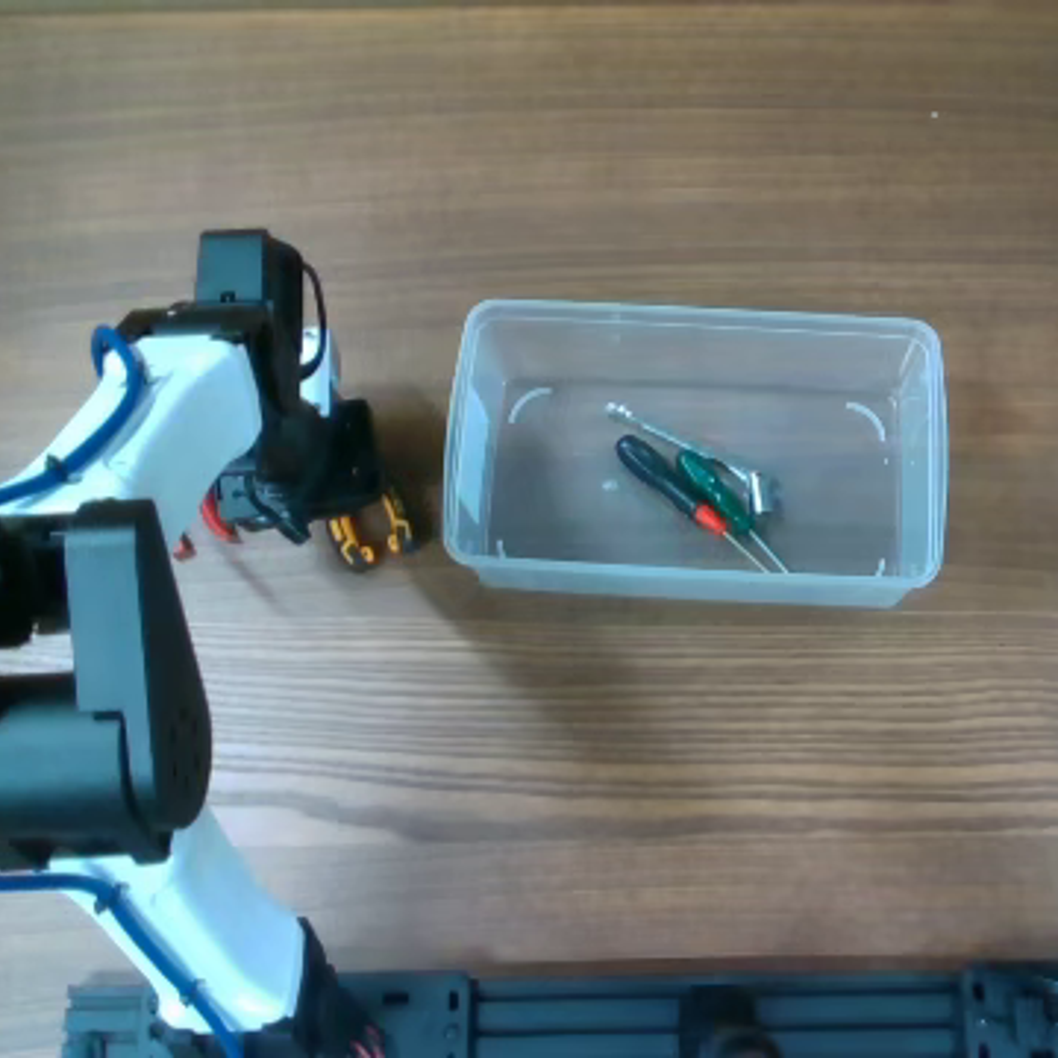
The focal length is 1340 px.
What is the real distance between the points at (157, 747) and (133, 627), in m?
0.044
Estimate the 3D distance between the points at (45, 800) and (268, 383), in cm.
26.7
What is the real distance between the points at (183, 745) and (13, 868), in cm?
8.5
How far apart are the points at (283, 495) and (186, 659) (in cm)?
32.0
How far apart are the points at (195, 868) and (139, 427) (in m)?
0.188
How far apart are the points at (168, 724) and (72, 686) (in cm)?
4.0
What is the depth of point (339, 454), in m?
0.843
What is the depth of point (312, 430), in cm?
79.5
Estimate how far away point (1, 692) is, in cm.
49.1
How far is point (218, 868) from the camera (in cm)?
60.1
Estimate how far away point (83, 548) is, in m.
0.474
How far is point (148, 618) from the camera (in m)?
0.475
